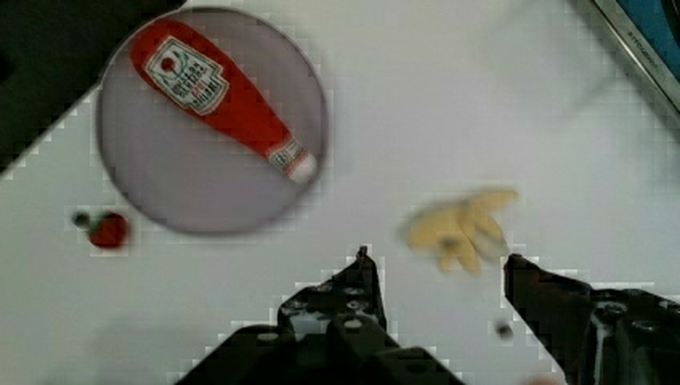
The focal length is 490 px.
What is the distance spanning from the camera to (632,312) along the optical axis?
0.122 m

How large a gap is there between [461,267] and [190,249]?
305 millimetres

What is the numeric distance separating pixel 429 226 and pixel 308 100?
0.646 feet

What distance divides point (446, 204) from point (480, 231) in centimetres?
4.9

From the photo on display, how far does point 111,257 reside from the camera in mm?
545

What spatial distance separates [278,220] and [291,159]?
0.075 m

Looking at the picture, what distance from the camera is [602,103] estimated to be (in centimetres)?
57.0

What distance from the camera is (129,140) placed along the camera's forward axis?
534 mm

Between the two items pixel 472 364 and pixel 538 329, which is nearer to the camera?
pixel 538 329

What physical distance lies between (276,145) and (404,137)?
5.80 inches

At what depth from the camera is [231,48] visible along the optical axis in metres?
0.541

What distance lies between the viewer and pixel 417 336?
560 millimetres

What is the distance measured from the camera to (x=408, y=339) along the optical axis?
1.835ft

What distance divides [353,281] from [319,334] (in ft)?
0.081

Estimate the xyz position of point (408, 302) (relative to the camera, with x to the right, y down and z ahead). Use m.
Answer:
(0.068, 0.130, 0.560)

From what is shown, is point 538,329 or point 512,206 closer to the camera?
point 538,329

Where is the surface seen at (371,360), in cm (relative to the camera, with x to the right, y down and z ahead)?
(0.4, 3.1, 8.8)

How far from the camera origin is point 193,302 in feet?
1.809

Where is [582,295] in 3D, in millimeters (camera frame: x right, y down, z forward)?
(63, 29, 132)

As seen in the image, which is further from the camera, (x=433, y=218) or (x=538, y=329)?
(x=433, y=218)

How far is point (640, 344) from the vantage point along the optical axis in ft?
0.342
